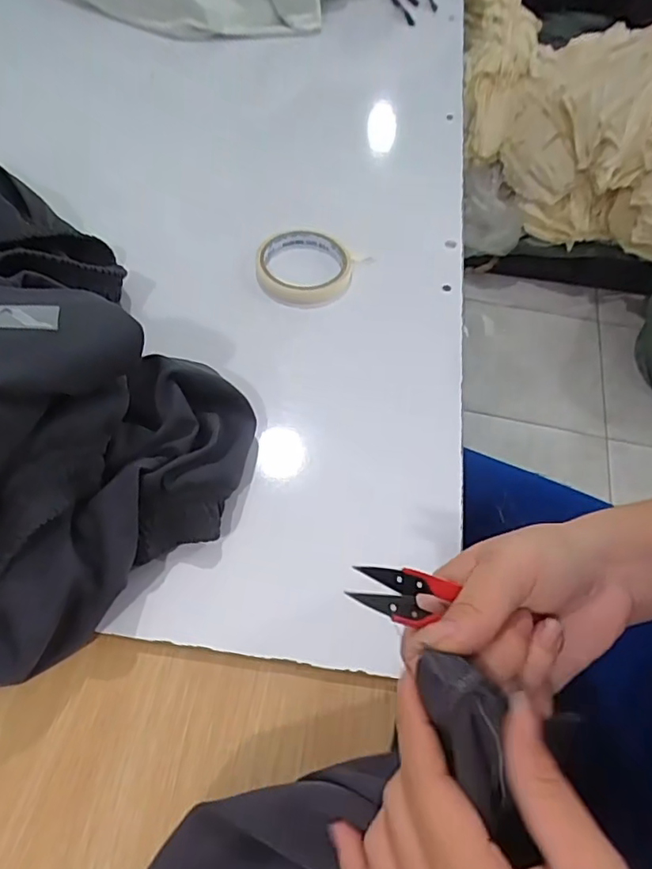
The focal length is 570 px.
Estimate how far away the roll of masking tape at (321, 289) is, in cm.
54.5
